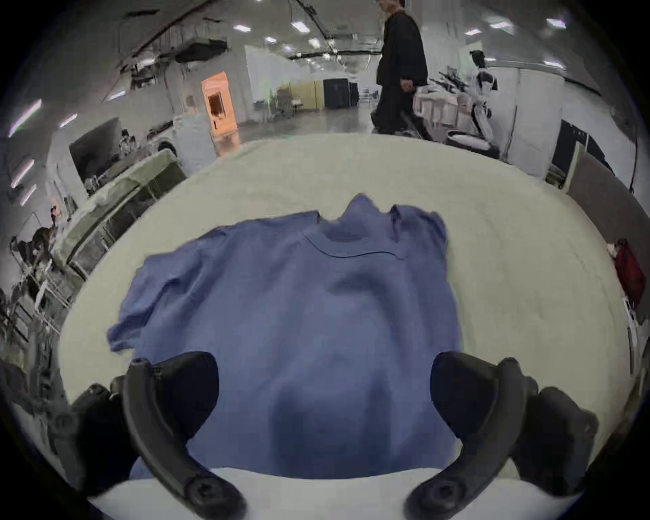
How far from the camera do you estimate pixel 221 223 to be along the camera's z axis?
29.3cm

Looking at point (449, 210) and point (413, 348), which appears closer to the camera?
point (413, 348)

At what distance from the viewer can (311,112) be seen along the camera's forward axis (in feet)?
18.314

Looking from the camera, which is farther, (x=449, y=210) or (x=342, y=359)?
(x=449, y=210)

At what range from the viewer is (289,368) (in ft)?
0.419

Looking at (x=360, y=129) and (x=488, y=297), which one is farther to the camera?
(x=360, y=129)

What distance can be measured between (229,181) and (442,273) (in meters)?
0.499

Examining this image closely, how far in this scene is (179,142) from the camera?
4.604 ft

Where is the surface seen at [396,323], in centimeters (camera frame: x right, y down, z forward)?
(5.8, 5.1, 14.6)

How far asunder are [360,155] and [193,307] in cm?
51.9

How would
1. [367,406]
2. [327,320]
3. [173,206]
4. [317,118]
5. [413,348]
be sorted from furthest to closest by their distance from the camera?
[317,118] → [173,206] → [327,320] → [413,348] → [367,406]

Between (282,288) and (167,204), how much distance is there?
500mm

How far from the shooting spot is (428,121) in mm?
3136

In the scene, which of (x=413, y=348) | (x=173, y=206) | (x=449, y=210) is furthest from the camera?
(x=173, y=206)

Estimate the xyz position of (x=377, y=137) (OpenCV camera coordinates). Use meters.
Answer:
(0.213, -0.503, 0.662)

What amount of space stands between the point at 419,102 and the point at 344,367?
5.129m

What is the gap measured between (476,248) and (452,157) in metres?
0.501

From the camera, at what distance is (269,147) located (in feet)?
2.093

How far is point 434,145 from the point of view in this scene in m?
0.612

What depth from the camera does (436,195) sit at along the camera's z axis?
31.3 centimetres

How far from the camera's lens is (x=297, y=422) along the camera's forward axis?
100 millimetres

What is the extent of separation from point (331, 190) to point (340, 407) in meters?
0.322

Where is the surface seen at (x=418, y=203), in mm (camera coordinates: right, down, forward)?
(157, -96, 292)
